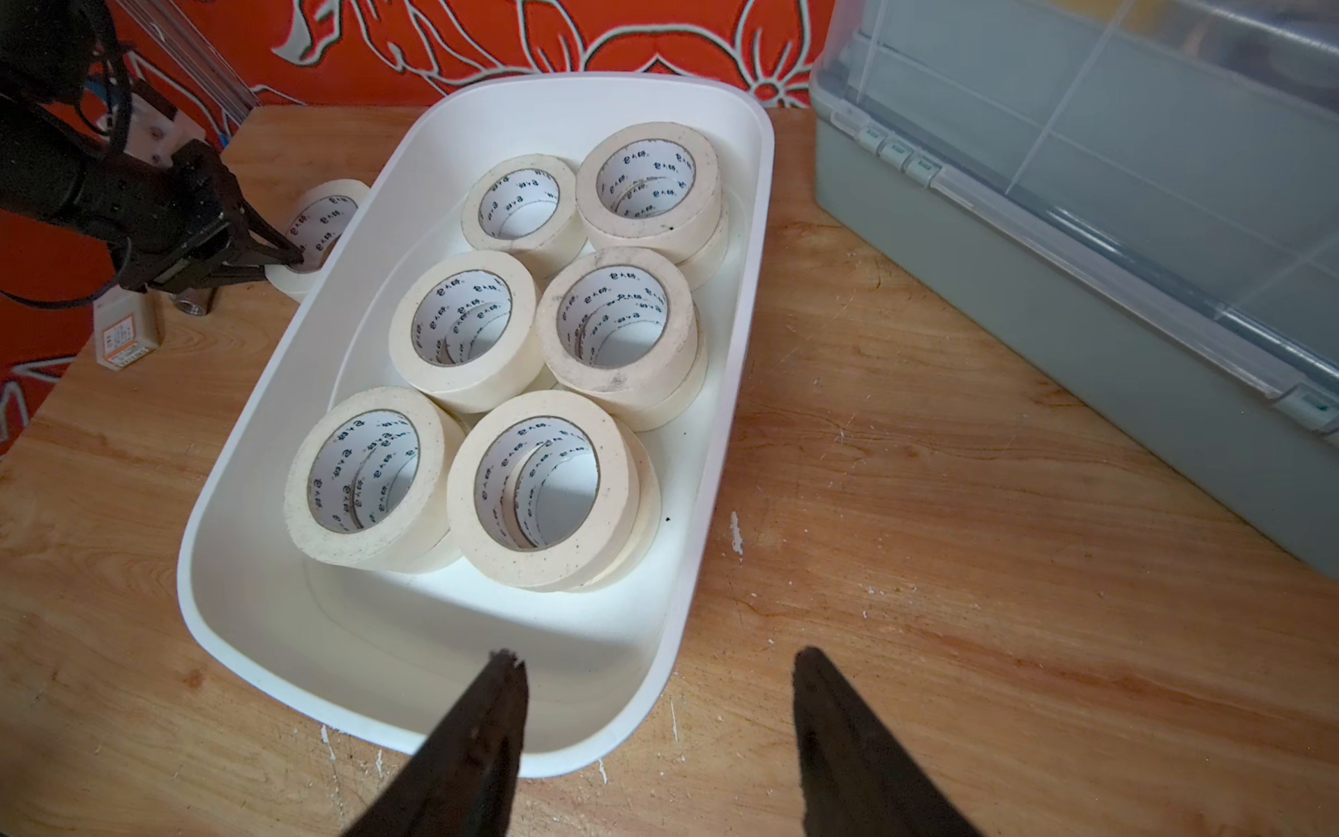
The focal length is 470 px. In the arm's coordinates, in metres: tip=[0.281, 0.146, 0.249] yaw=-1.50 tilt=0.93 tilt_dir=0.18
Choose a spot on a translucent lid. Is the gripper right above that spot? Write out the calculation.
Translucent lid: pixel (1085, 253)
Spot straight below the gripper: (712, 664)
Error right in the picture ≈ 0.211 m
Error up in the picture ≈ 0.183 m
Picture right, in the arm's axes = (cos(yaw), sin(yaw)) = (cos(-1.50), sin(-1.50)) = (0.071, -0.997)
Picture up, in the arm's axes = (-sin(yaw), cos(yaw)) = (0.997, 0.071)
Move = error right × picture right + error up × picture up = 0.211 × (0.071, -0.997) + 0.183 × (0.997, 0.071) = (0.197, -0.197) m
New position = tip + move = (0.281, 0.146) + (0.197, -0.197) = (0.478, -0.051) m
Length of the move = √(0.197² + (-0.197)²) = 0.279 m
Lined up (within 0.02 m)? 0.279 ≥ 0.02, so no
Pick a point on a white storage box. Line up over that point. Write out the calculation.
White storage box: pixel (434, 653)
Spot straight below the gripper: (712, 664)
Error right in the picture ≈ -0.186 m
Error up in the picture ≈ 0.005 m
Picture right, in the arm's axes = (cos(yaw), sin(yaw)) = (cos(-1.50), sin(-1.50)) = (0.071, -0.997)
Picture up, in the arm's axes = (-sin(yaw), cos(yaw)) = (0.997, 0.071)
Move = error right × picture right + error up × picture up = -0.186 × (0.071, -0.997) + 0.005 × (0.997, 0.071) = (-0.008, 0.186) m
New position = tip + move = (0.281, 0.146) + (-0.008, 0.186) = (0.273, 0.332) m
Length of the move = √((-0.008)² + 0.186²) = 0.186 m
Lined up before the move (within 0.02 m)? 0.186 ≥ 0.02, so no
